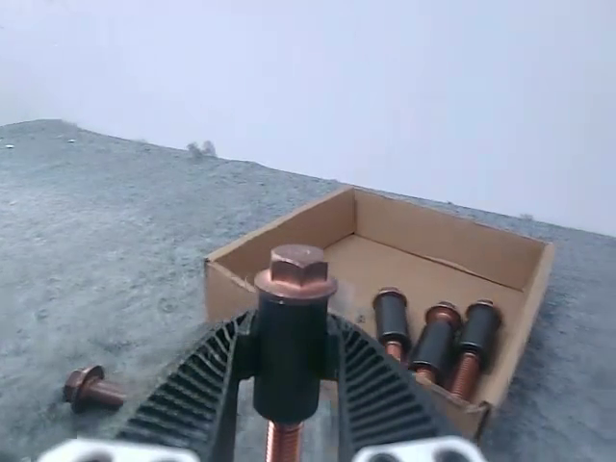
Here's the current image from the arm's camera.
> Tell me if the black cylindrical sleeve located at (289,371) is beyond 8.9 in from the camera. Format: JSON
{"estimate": false}
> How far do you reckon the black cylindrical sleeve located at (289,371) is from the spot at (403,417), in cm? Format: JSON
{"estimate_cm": 3.4}
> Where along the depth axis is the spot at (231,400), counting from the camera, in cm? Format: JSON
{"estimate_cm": 9.2}
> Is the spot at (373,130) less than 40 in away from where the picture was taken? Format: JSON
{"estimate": true}
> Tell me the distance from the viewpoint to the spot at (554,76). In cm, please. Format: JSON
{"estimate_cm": 37.1}
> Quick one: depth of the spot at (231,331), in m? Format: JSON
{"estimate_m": 0.110}
